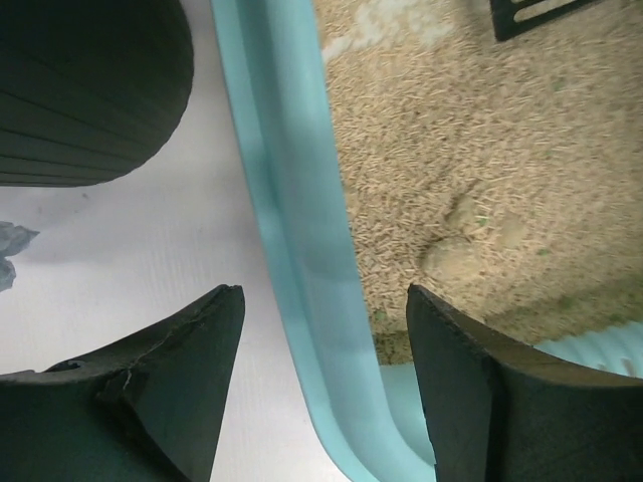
In camera coordinates, point column 256, row 303 has a depth of 0.30 meters.
In the depth comparison of point column 149, row 335 and point column 449, row 284, the closer one is point column 149, row 335.
The distance from the camera to point column 162, row 202 comes out to 0.29 meters.
The photo places point column 94, row 464 at a depth of 0.06 meters.
The depth of point column 300, row 414 is 0.30 meters.
Point column 397, row 327 has a depth from the camera of 0.26 meters.
